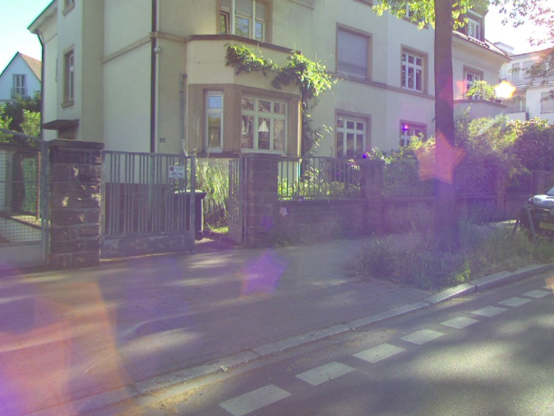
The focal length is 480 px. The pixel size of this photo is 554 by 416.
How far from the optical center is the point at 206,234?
11.2 metres

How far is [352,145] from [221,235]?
31.3 feet

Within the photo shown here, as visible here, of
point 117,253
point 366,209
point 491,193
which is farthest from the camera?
point 491,193

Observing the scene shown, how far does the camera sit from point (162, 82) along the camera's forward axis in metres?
13.3

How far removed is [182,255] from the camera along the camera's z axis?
27.0 ft

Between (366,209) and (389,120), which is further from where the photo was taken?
(389,120)

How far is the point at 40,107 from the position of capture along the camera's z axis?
2273cm

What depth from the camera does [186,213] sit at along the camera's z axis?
28.3ft

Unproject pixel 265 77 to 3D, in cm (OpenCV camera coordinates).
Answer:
(-34, -371, 1394)

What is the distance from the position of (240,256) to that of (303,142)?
902 cm

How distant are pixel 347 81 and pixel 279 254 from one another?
36.9 feet

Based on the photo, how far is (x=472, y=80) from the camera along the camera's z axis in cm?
2388

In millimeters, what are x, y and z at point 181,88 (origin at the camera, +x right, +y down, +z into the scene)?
(-2686, -3251, 13601)

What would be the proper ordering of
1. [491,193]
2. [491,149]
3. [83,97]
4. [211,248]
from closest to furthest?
[211,248], [491,193], [83,97], [491,149]

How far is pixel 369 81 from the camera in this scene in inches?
733

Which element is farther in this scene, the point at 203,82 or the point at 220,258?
the point at 203,82

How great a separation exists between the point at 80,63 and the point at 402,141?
504 inches

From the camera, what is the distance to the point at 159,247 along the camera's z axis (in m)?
8.34

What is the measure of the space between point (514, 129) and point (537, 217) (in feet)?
47.1

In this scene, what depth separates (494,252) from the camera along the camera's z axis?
8.12 m

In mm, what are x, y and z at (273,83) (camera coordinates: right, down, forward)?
(-88, -3537, 13922)

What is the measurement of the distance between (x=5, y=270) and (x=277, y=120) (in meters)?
10.6

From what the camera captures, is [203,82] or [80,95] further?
[80,95]
